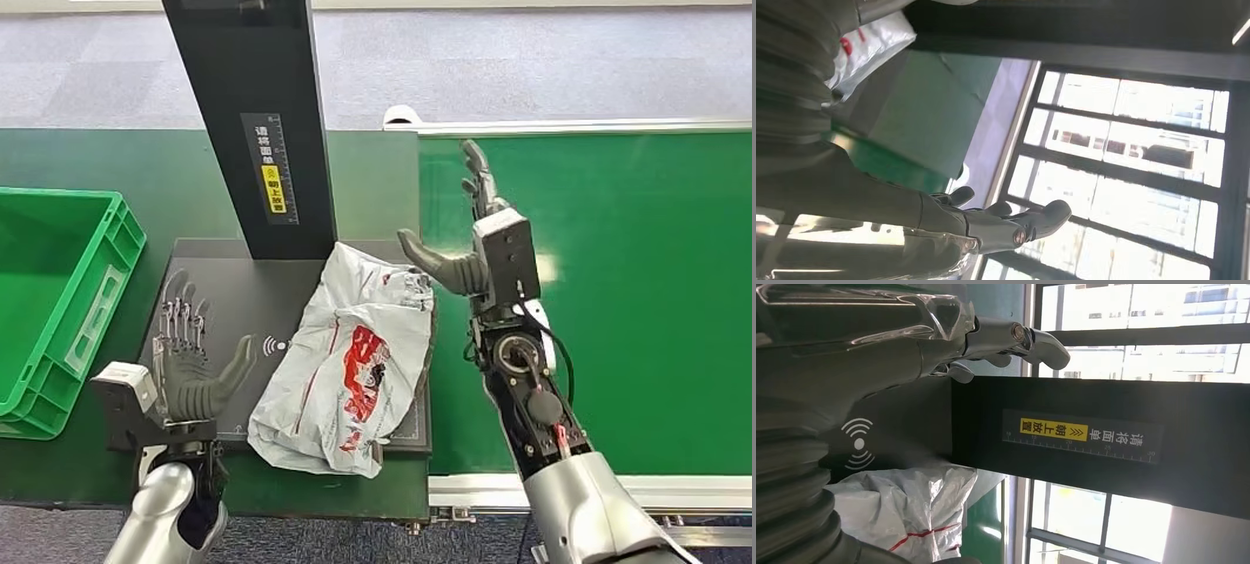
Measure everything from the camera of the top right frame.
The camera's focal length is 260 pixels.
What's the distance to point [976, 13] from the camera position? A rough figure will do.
Depth: 28cm.
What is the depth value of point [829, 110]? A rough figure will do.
The camera is 30cm from point [829, 110].
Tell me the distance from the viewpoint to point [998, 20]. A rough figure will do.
The depth is 27cm.
